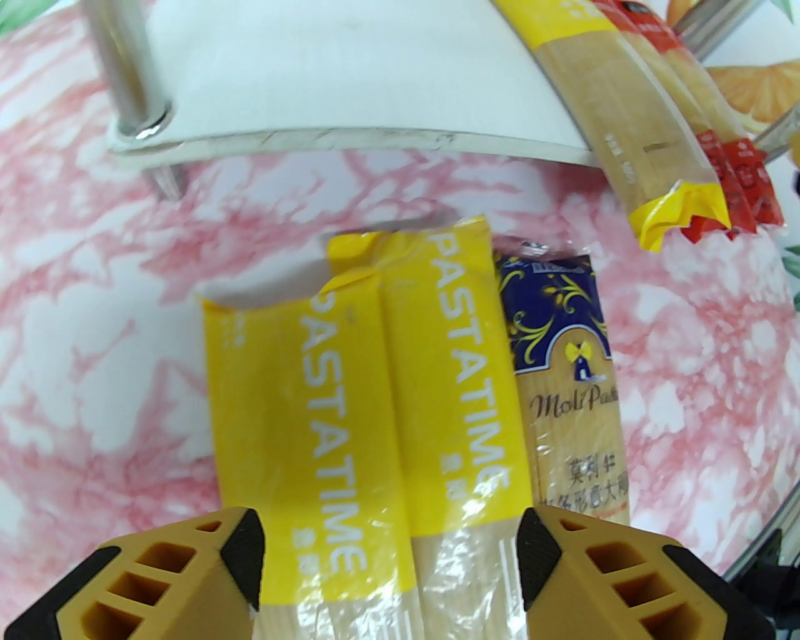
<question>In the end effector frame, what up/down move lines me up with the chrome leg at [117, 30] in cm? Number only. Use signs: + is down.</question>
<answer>-13</answer>
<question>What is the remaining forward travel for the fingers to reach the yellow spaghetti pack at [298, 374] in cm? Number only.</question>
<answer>9</answer>
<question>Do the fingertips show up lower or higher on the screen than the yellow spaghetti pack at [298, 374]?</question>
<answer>lower</answer>
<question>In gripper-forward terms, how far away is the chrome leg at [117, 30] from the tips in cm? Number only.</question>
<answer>8</answer>
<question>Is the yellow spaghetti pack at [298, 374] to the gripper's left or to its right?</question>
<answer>left</answer>
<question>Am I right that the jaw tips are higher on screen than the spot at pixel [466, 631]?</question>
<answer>yes</answer>
